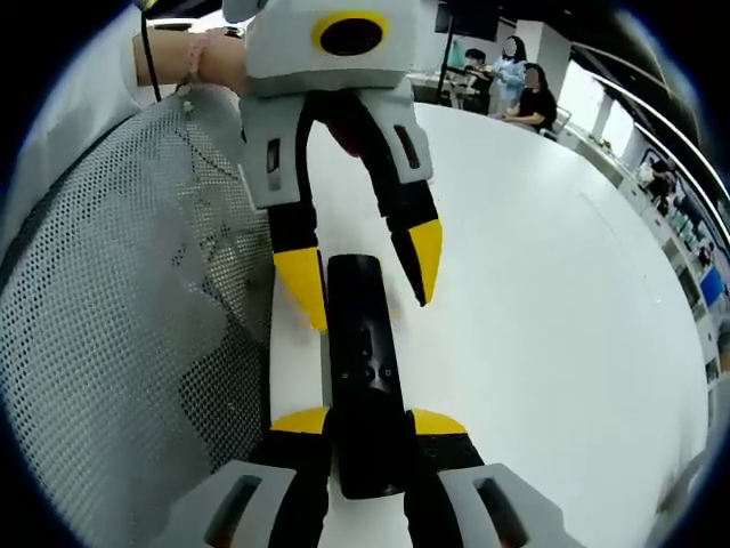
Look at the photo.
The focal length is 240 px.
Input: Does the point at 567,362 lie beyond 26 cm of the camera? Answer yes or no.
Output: No
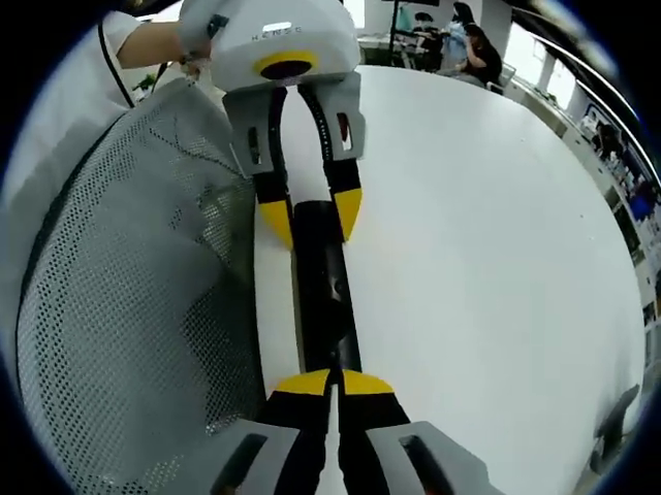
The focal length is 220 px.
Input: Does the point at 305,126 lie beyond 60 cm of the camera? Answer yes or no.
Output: No
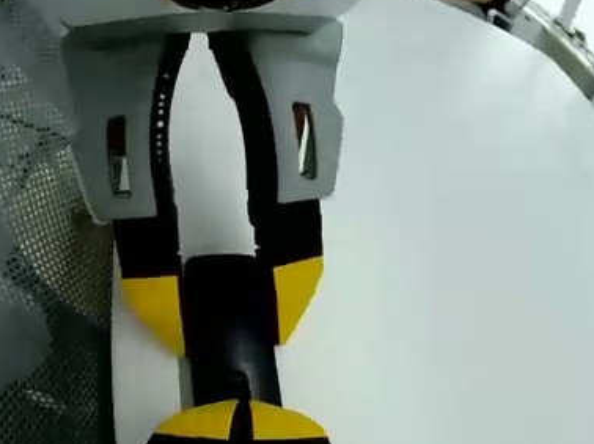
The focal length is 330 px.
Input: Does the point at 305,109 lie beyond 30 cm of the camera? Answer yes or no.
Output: No
